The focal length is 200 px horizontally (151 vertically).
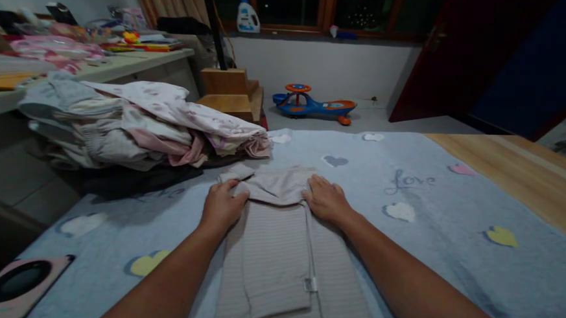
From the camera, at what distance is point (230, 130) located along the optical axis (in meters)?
0.501

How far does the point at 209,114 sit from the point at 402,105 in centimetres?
189.8

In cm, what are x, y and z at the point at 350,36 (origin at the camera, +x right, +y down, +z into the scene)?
(65.9, -159.2, 180.4)

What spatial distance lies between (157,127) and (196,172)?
0.564 feet

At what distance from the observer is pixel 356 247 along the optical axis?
1.070 ft

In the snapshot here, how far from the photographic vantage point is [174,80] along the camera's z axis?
3.327 ft

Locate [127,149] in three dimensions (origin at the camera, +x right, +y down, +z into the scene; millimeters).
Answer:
(-258, -24, 366)

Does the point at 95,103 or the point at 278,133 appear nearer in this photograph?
the point at 95,103

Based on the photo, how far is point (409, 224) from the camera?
38.8cm

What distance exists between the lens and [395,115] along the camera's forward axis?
6.195 ft

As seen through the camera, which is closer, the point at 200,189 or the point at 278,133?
the point at 200,189

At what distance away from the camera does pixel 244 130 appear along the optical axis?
528 mm

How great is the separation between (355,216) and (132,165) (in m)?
0.430

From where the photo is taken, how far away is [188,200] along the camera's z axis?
1.531 ft

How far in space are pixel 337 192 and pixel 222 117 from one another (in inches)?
14.41

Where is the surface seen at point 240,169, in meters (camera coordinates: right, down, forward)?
(-0.102, 0.032, 0.511)

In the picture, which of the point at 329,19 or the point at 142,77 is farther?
the point at 329,19

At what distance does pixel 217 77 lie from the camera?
0.901 metres

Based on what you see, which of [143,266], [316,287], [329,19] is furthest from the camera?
[329,19]

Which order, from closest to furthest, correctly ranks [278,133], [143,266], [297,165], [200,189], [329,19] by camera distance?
[143,266] → [200,189] → [297,165] → [278,133] → [329,19]

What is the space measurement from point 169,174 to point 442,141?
838mm

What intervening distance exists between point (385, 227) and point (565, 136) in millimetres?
2014

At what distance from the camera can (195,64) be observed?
122.3 centimetres
